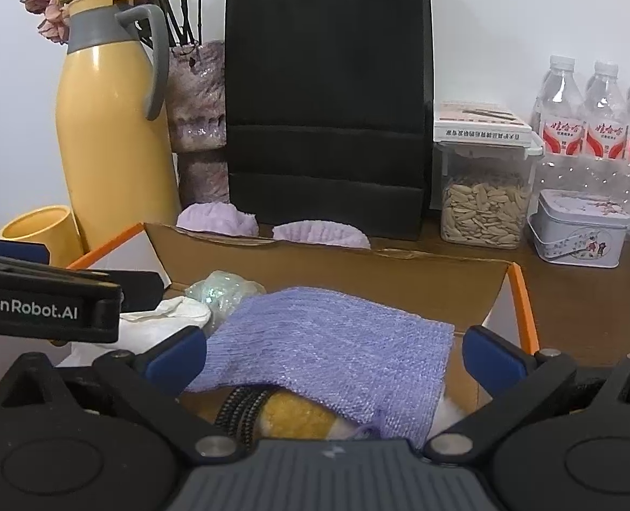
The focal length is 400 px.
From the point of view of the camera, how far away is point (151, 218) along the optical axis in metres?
0.438

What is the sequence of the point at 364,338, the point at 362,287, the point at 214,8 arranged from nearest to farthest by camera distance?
the point at 364,338 < the point at 362,287 < the point at 214,8

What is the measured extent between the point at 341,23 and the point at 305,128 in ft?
0.433

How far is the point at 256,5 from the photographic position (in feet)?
1.357

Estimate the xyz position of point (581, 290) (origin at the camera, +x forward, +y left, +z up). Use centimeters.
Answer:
(34.1, -26.8, -3.9)

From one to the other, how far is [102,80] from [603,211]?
563 millimetres

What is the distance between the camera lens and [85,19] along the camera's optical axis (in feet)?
1.090

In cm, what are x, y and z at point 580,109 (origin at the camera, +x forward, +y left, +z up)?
(39.0, -32.5, 17.6)

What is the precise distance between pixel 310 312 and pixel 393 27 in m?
0.314

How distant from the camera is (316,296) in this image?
24.0 centimetres

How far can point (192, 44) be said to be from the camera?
0.448m

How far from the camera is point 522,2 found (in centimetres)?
38.5

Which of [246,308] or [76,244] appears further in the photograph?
[76,244]

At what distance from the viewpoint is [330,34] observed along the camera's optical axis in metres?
0.397

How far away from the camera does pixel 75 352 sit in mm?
217

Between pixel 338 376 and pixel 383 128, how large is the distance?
322mm

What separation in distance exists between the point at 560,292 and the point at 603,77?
0.921ft

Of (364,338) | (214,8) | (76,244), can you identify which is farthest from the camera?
(214,8)

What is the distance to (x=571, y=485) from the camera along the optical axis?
41 mm

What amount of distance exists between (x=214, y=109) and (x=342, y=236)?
0.267 metres

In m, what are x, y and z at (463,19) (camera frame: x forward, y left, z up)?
(0.426, -0.189, 0.301)

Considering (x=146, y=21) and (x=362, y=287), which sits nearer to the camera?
(x=362, y=287)
